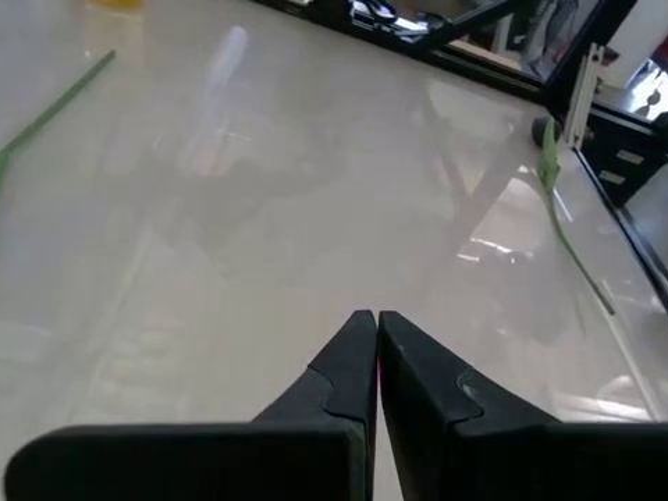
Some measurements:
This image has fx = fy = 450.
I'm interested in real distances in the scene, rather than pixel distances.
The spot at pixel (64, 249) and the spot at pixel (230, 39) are 35.9 cm apart.
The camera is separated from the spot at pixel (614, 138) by 73.7 cm.
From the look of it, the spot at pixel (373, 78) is 57.7 cm from the camera.
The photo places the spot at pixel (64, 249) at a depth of 25.8 cm.
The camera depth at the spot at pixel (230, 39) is 52.0 cm.
